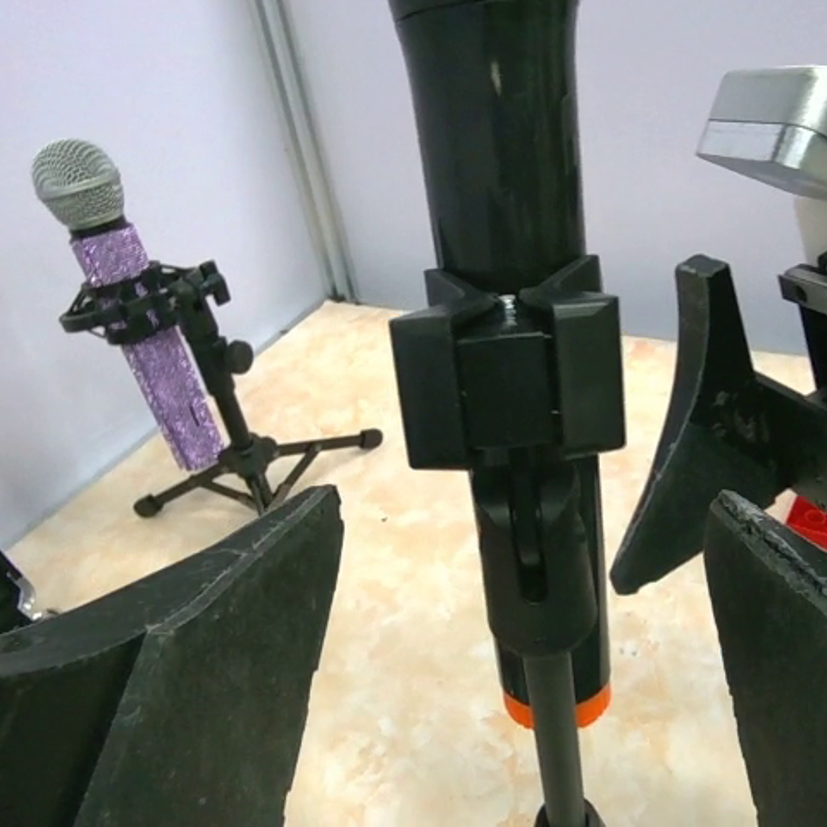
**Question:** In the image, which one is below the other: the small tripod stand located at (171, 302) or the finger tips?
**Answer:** The finger tips

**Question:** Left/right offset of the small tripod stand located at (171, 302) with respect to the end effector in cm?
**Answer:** 21.6 centimetres left

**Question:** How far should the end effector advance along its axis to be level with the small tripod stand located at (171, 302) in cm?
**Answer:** 27.2 centimetres

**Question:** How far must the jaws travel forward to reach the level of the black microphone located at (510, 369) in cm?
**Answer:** 1.6 centimetres

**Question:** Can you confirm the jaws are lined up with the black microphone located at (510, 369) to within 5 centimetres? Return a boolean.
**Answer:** True

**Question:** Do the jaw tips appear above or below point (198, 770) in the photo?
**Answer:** Above

